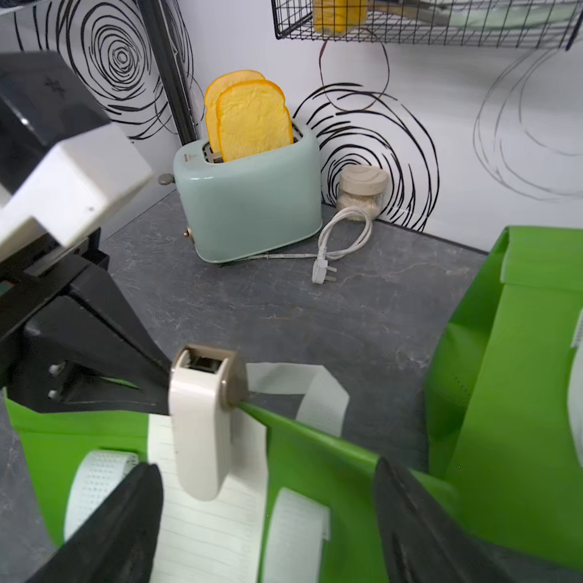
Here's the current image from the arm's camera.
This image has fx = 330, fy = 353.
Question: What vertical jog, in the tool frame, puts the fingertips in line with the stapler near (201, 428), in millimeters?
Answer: down by 23 mm

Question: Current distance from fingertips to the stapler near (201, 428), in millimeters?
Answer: 52 mm

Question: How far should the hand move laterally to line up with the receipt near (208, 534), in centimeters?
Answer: left by 3.2 cm

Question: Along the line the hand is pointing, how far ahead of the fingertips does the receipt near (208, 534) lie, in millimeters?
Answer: 39 mm

